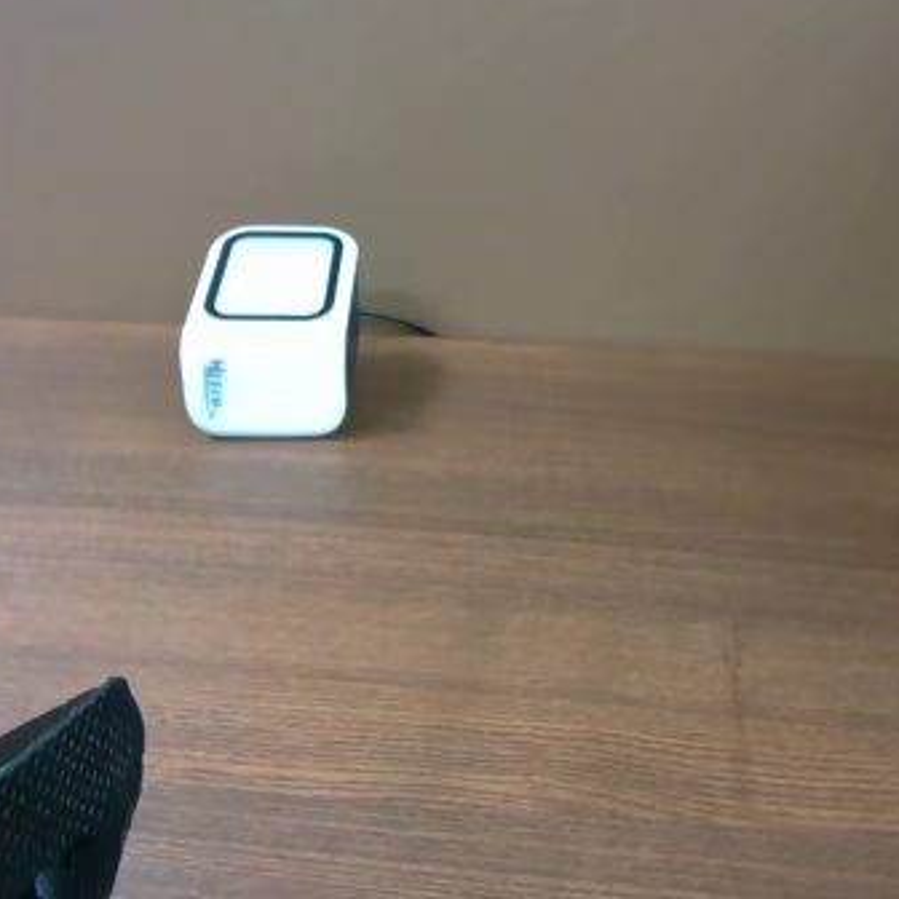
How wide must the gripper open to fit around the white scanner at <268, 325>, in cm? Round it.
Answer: 9 centimetres, roughly.
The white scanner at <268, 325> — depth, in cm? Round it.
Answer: Looks like 48 centimetres.
